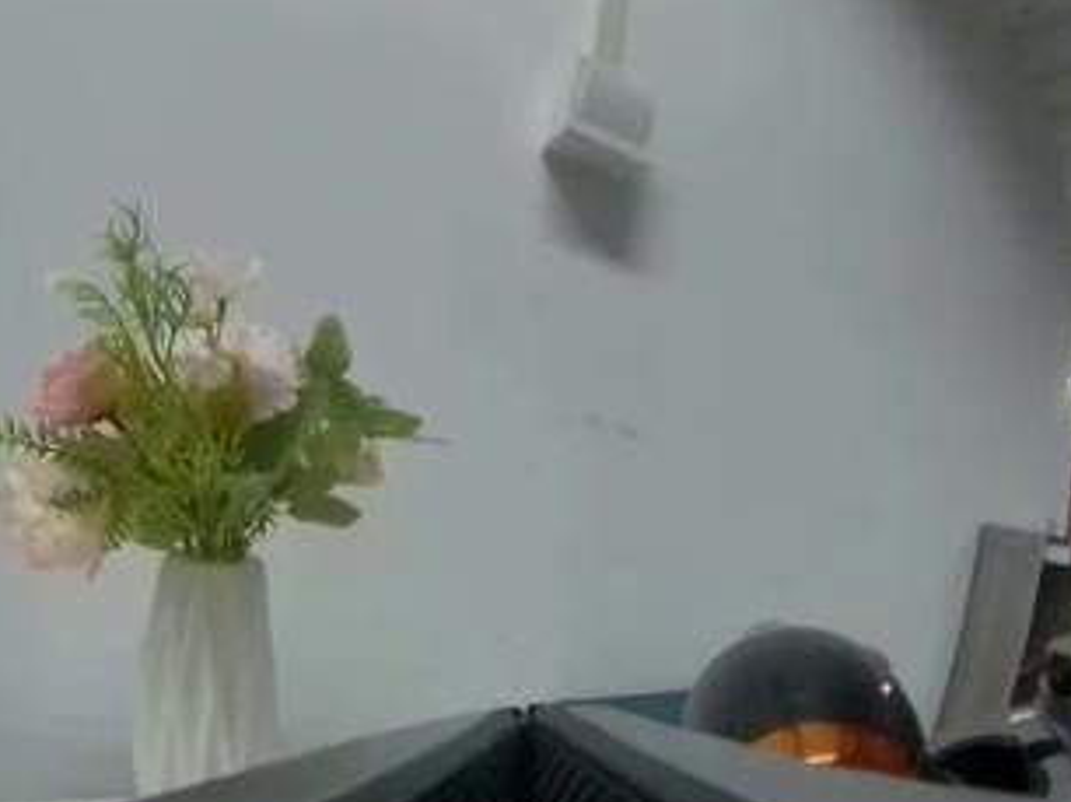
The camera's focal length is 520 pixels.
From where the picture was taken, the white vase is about 20.6cm away.
